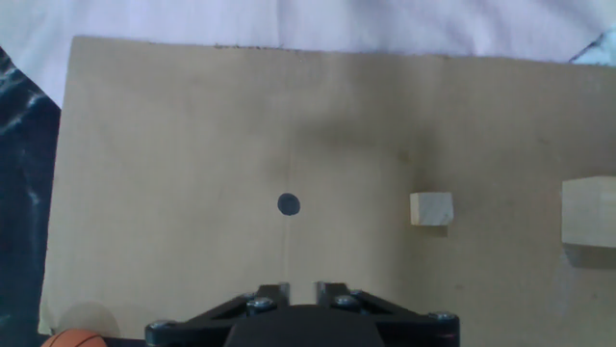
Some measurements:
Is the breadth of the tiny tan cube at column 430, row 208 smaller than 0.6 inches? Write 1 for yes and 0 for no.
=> 0
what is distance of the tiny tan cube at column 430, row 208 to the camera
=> The depth is 39.5 centimetres.
